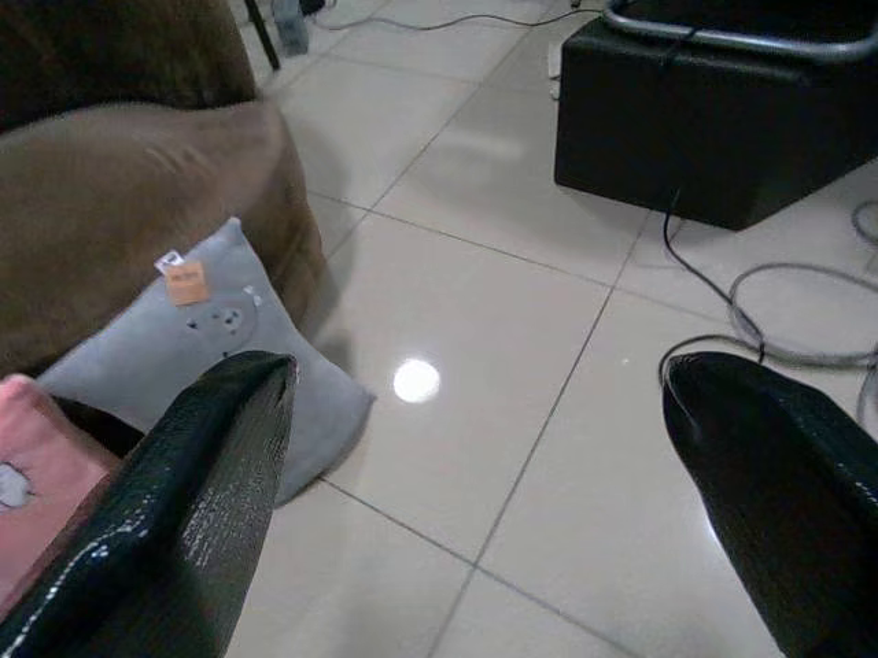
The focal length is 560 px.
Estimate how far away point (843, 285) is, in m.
0.979
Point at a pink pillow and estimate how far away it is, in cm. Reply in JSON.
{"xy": [62, 462], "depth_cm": 67.3}
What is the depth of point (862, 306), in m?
0.949
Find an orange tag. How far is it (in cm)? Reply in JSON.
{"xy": [187, 284], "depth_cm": 65.3}
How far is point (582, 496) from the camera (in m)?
0.825
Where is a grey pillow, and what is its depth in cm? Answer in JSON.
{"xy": [129, 370], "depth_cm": 63.3}
